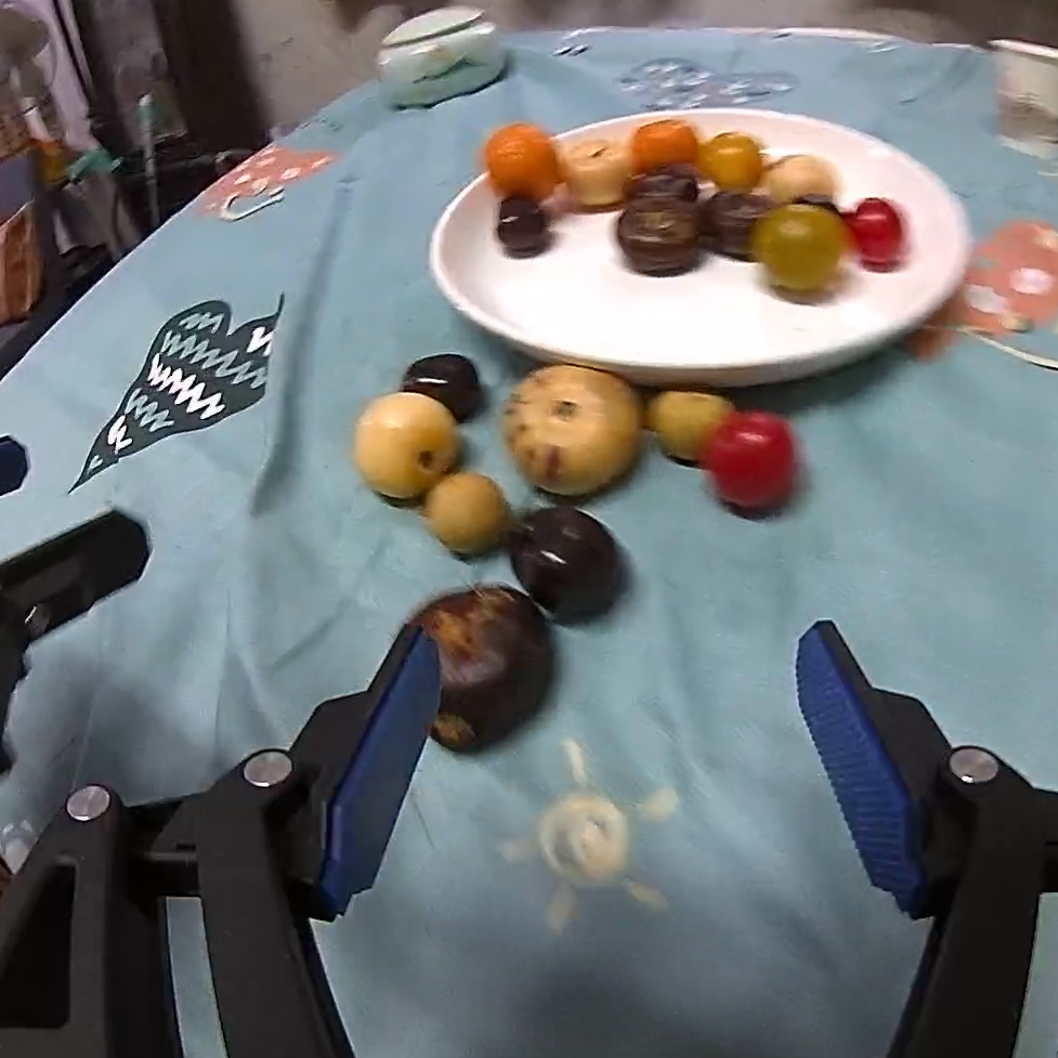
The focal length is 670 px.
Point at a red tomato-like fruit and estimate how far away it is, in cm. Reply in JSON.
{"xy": [748, 458], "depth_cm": 20.1}
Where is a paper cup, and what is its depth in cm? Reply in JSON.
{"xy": [1037, 77], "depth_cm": 33.7}
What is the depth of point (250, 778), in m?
0.066
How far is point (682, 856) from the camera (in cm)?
14.5
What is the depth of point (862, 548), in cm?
19.9
